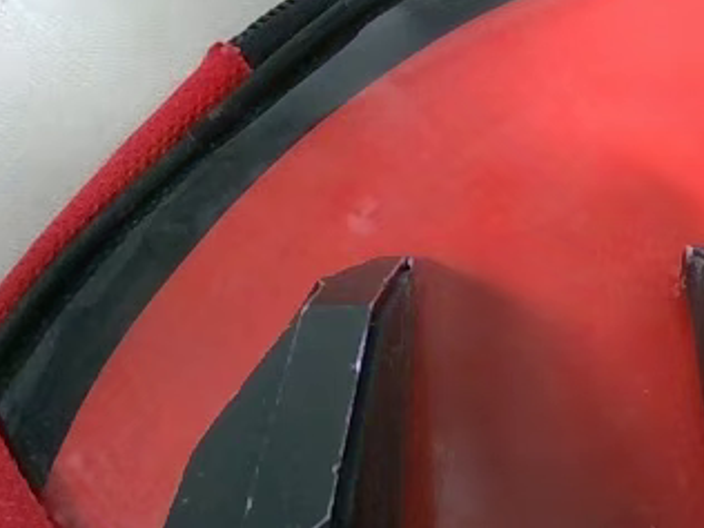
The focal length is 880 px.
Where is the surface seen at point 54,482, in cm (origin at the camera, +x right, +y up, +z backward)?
(-3.0, -2.2, -9.6)

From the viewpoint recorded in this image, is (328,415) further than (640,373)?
No

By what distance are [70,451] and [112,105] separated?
0.049 m

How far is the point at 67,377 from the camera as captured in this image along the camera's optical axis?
10.1cm

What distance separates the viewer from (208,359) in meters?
0.101

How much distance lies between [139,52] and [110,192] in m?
0.031

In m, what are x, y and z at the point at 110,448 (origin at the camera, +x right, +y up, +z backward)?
(-0.025, -0.019, -0.097)

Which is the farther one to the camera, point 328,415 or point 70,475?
point 70,475

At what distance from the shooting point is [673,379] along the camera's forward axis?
0.098 m

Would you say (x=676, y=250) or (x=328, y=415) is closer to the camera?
(x=328, y=415)

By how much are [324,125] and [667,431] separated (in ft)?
0.178

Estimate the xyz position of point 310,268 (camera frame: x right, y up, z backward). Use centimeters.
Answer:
(-0.5, 0.0, -10.5)

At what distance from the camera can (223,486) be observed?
6.6cm

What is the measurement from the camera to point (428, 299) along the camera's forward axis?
0.104m

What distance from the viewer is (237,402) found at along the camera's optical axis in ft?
0.236

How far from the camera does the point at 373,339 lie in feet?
0.251

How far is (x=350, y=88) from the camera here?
112mm

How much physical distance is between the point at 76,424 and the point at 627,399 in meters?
0.060

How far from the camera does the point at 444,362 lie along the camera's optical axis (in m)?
0.101
